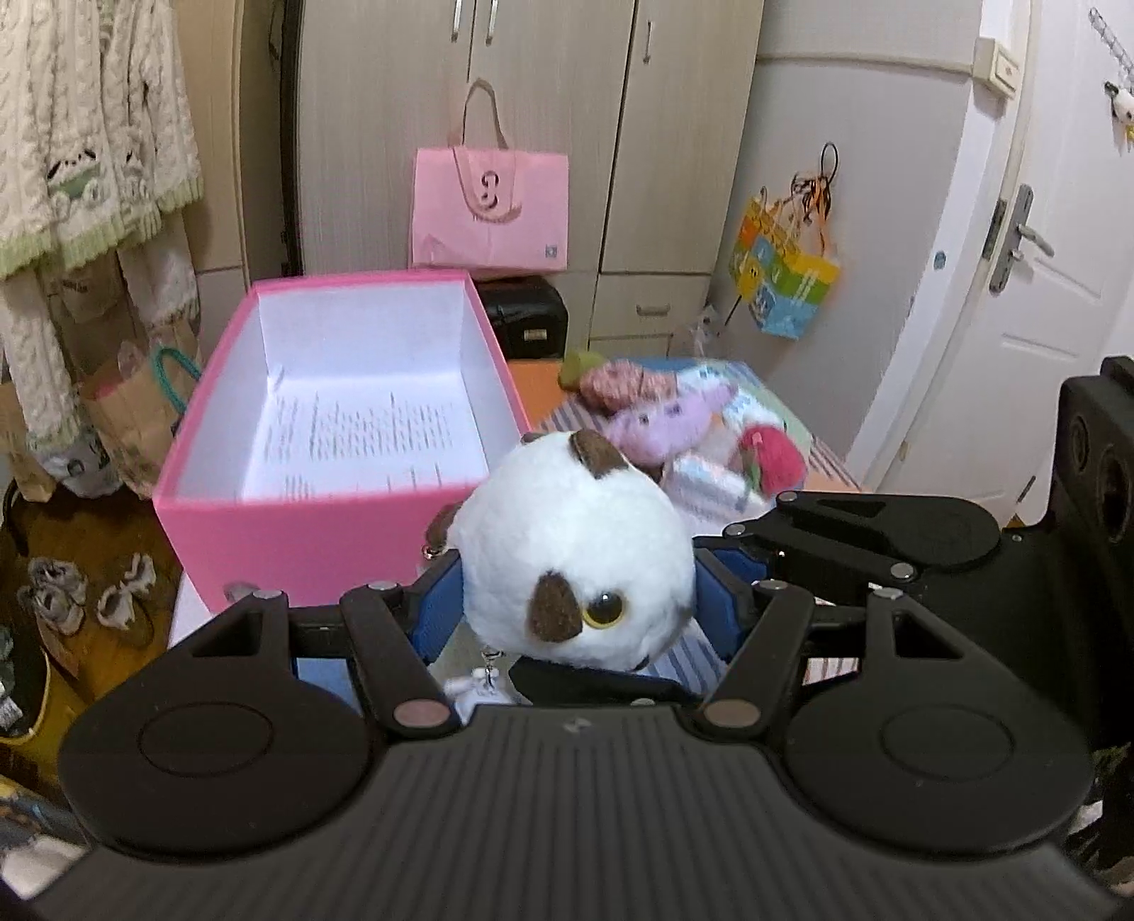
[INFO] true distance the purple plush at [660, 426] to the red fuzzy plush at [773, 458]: 8.8 centimeters
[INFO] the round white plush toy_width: 7.1 centimeters
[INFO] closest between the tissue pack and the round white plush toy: the round white plush toy
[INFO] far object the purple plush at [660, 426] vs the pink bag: the pink bag
